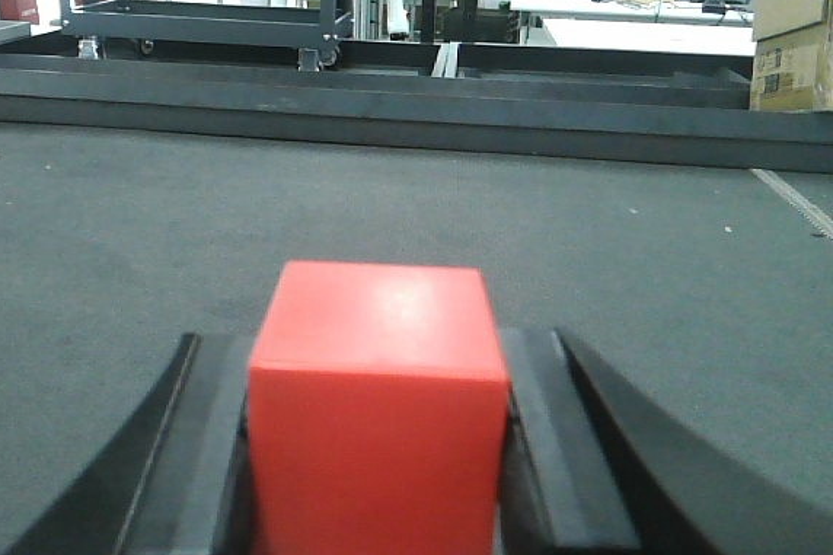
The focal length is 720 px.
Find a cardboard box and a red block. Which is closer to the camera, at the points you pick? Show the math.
Cardboard box: at (792, 75), depth ≈ 95.6 cm
Red block: at (377, 392), depth ≈ 8.6 cm
Compare the depths: 8.6 < 95.6
Closer to the camera: red block
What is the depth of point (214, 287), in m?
0.624
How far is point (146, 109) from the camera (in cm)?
101.6
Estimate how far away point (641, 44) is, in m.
1.958
